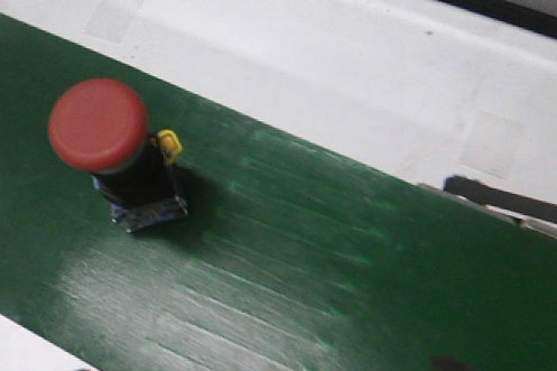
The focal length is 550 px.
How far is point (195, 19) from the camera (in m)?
0.395
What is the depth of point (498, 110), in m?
0.350
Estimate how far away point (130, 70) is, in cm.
30.0
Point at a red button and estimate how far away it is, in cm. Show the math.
Location: (98, 120)
Edge pixels: (48, 124), (147, 124)
Size in pixels = 147 - 48 = 99 px
True size ≈ 3.5 cm
Depth = focal length · true size / size in pixels = 550 · 3.5 / 99 = 19.4 cm
